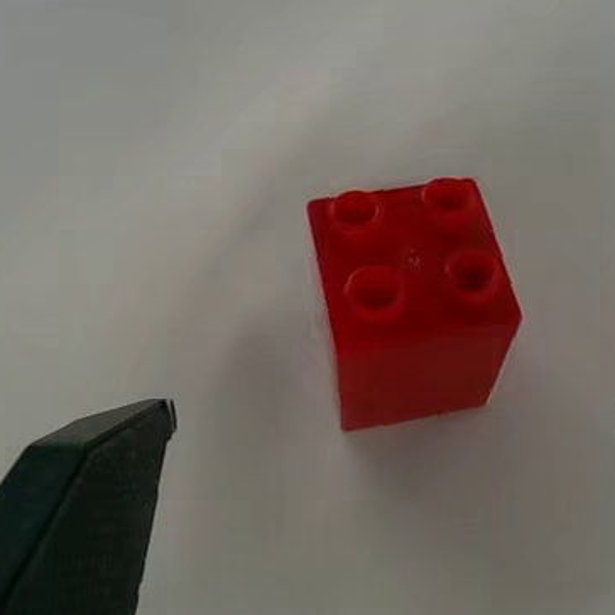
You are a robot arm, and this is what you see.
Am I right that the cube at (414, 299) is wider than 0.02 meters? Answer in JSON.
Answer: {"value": true}
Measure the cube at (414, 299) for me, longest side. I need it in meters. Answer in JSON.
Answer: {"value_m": 0.045}
